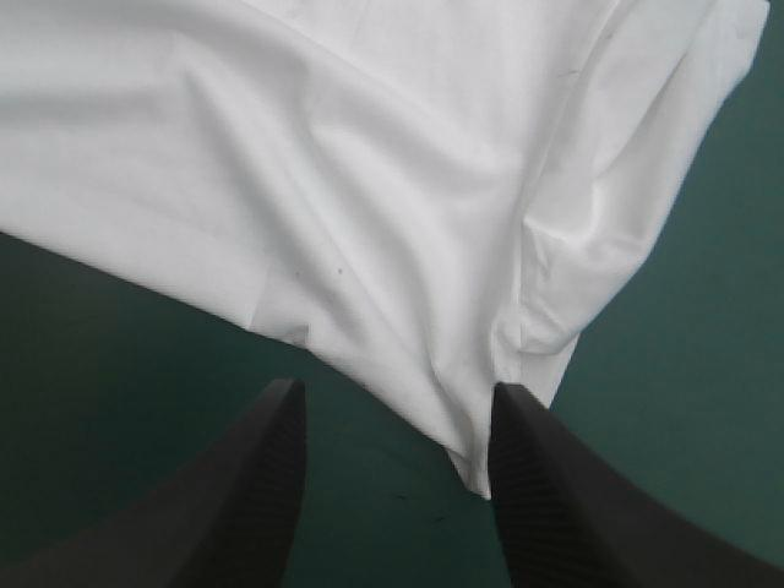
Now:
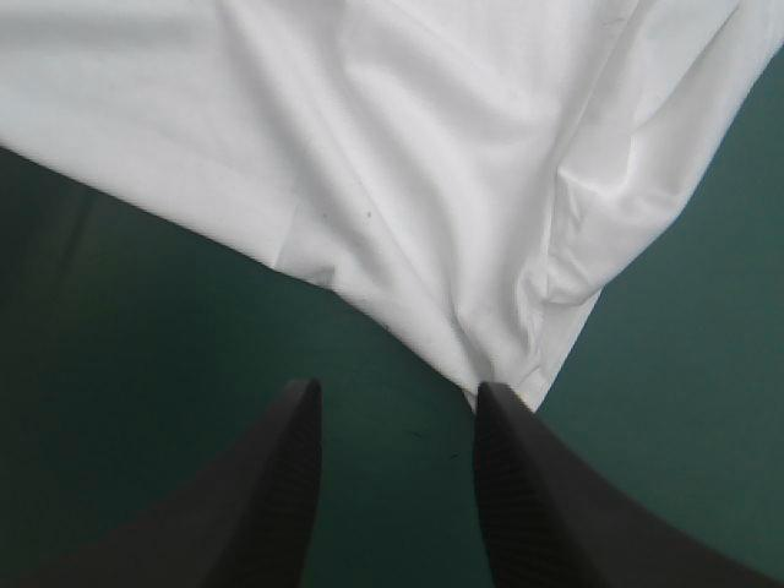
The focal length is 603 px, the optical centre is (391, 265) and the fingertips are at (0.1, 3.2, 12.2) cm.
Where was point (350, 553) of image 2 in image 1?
out of view
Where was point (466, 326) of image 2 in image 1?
[443, 381]
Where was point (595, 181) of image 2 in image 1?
[561, 229]
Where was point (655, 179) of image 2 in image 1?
[620, 224]
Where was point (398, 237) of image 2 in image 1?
[372, 292]
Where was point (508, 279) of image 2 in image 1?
[483, 331]
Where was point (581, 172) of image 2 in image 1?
[546, 220]
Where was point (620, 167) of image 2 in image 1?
[584, 214]
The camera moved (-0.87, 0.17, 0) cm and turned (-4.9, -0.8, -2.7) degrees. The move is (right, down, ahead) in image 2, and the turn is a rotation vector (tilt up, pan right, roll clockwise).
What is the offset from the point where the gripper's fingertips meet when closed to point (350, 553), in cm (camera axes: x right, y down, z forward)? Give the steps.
In image 1: out of view, so can't triangulate
Depth ≈ 29.2 cm
Right of the camera ≈ -1.9 cm
Down from the camera ≈ 13.8 cm
From the fingertips = (right, down, depth) − fingertips = (-1.9, 13.8, 29.2) − (0.1, 3.2, 12.2) = (-2.0, 10.6, 17.0) cm
Between the fingers? no
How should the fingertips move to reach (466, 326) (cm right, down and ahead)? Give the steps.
In image 1: (443, 381)
Lens distortion: small
Corrected for the turn = (443, 381) rotated by (4.9, 0.8, 2.7) degrees = (447, 331)
Shift in x = 447 − 466 = -19 px
Pixels from centre = 447 − 391 = 56 px
Depth = (focal length × move right − pixels from centre × move ahead) / shift = (603 × (-0.87) − 56 × 0) / (-19) = (-524.61 − 0) / (-19) = -524.61 / (-19) = 27.6 cm
Right of the camera = (x − centre x) × depth / focal length = (466 − 391) × 27.6 / 603 = 3.4 cm
Down from the camera = (y − centre y) × depth / focal length = (326 − 265) × 27.6 / 603 = 2.8 cm
From the fingertips = (right, down, depth) − fingertips = (3.4, 2.8, 27.6) − (0.1, 3.2, 12.2) = (3.3, -0.4, 15.4) cm
Between the fingers? no
